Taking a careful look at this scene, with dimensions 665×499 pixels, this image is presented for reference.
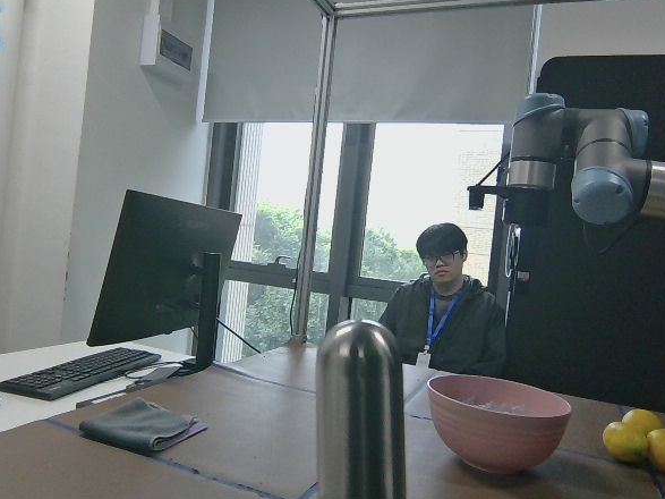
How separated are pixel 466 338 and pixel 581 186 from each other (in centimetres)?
145.0

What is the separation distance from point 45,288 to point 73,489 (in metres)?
1.955

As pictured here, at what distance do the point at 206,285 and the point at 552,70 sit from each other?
1770mm

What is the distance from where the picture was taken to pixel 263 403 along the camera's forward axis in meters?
0.913

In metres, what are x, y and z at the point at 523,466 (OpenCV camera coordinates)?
(0.248, 0.282, 0.686)

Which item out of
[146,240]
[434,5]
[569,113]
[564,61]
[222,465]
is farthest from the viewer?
[564,61]

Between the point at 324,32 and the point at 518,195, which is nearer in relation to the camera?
the point at 518,195

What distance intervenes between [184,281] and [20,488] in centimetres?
75.9

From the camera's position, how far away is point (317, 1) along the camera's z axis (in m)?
1.365

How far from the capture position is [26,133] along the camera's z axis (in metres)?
2.307

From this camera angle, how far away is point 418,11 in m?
1.358

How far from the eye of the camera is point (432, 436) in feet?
2.751

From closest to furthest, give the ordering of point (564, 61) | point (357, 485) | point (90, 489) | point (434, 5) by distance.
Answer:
point (357, 485), point (90, 489), point (434, 5), point (564, 61)

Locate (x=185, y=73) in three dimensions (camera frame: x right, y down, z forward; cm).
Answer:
(-76.4, -91.4, 272.6)

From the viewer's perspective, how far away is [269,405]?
2.961 ft

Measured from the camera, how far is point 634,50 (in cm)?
220.3

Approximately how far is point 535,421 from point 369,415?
608 mm

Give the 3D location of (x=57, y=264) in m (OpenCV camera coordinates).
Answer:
(-1.175, 0.065, 2.233)

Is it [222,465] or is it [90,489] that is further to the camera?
[222,465]

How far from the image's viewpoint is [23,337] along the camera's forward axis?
2.292 metres

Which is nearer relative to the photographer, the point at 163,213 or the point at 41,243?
the point at 163,213

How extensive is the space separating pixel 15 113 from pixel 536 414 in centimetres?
246.4

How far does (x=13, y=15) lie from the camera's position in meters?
2.267
